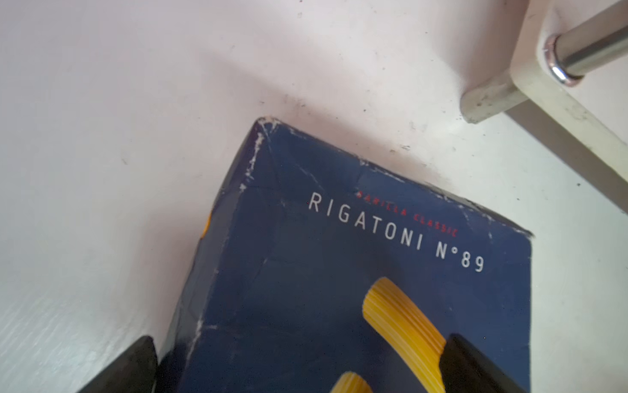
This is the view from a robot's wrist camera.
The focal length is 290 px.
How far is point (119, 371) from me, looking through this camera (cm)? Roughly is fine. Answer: around 8 cm
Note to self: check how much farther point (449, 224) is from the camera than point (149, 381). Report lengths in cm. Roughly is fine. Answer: around 4 cm
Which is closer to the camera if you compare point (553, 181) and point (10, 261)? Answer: point (10, 261)
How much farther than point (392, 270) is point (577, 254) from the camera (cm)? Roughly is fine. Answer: around 13 cm
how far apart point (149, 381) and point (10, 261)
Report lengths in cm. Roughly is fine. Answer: around 10 cm
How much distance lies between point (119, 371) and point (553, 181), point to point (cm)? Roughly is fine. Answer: around 31 cm
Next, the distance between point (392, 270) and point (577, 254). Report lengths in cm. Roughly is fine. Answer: around 22 cm
